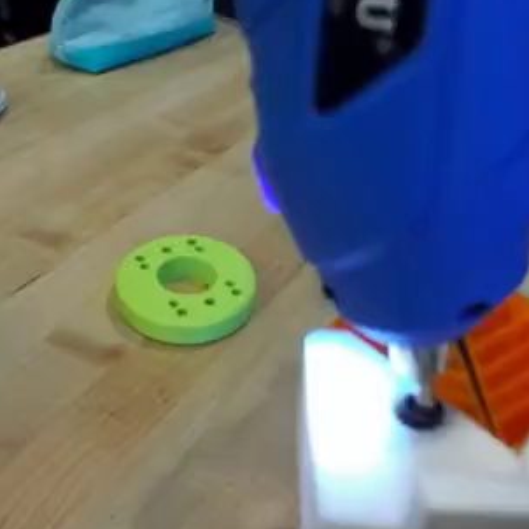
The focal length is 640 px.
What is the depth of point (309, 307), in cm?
42.3
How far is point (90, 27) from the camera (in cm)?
66.1
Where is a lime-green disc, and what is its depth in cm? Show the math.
Location: (186, 275)
Endpoints: (115, 284), (255, 295)
Size in pixels = √((255 − 115)² + (295 − 284)²) = 140 px
Physical size ≈ 8.7 cm
Distance = focal length × physical size ÷ size in pixels = 640 × 8.7 ÷ 140 = 39.8 cm
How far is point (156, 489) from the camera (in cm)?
30.8
